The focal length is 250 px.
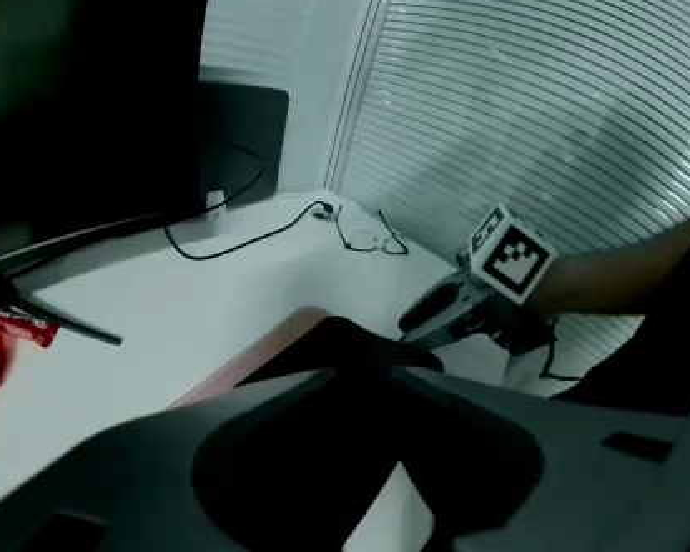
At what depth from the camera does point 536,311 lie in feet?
0.760

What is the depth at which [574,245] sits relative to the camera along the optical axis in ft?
1.325

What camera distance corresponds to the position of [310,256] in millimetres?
462

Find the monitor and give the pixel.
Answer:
[37, 72]

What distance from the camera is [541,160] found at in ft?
1.273

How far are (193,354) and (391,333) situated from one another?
26.6 cm

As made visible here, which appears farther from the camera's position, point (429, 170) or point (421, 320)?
point (429, 170)

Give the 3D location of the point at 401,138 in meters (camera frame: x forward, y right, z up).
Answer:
(0.562, 0.141, 0.343)

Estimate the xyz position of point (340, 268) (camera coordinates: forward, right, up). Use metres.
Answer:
(0.458, -0.009, 0.013)

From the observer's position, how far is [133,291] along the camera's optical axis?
0.304 metres

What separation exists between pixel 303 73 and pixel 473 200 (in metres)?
0.485

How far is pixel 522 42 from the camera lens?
11.91 inches

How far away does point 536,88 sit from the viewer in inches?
13.14

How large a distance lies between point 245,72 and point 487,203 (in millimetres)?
575

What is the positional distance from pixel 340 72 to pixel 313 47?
112mm

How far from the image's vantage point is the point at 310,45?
0.418 m

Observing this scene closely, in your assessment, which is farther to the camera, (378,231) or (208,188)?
(378,231)
